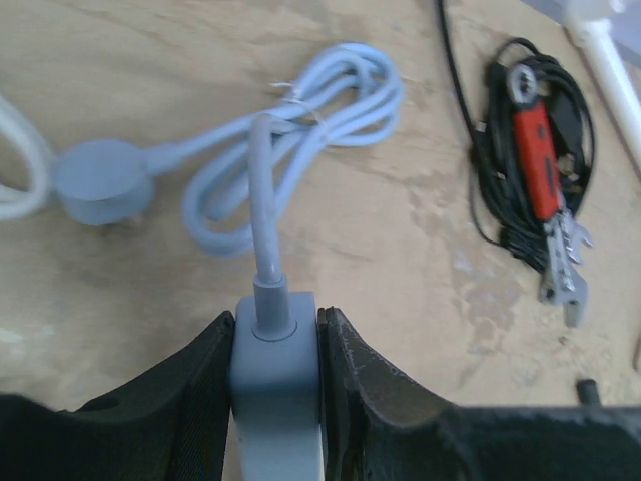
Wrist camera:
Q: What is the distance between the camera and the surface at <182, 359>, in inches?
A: I'd estimate 3.8 in.
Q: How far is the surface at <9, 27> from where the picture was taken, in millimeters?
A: About 175 mm.
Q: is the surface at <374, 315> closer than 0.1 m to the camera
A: no
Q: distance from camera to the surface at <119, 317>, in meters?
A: That's 0.197 m.
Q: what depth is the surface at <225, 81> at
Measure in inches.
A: I'd estimate 9.1 in.
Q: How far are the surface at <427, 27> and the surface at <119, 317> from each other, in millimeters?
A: They're about 292 mm apart.
